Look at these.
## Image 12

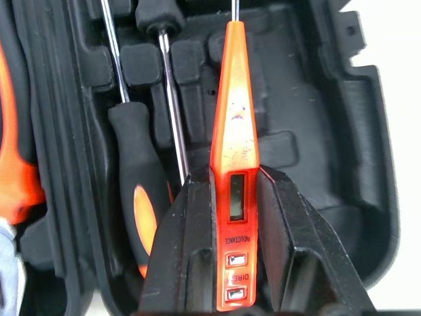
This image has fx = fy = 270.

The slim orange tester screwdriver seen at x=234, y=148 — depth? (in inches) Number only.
3.4
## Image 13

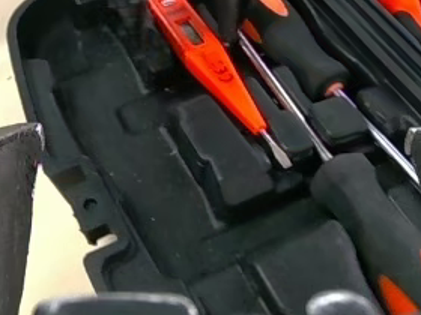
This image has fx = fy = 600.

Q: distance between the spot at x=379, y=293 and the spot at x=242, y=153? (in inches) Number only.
2.7
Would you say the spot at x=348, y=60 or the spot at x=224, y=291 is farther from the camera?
spot at x=348, y=60
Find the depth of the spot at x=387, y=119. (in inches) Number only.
9.2
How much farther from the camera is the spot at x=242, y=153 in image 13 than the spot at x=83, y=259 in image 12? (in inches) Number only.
4.4
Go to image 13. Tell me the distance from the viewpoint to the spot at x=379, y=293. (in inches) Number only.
7.8
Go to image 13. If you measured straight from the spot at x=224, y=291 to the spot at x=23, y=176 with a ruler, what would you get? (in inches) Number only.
4.7
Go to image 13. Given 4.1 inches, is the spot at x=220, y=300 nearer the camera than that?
no
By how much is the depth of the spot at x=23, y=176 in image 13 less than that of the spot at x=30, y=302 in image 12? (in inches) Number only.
1.0
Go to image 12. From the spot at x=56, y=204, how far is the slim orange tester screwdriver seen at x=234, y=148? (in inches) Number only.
3.2
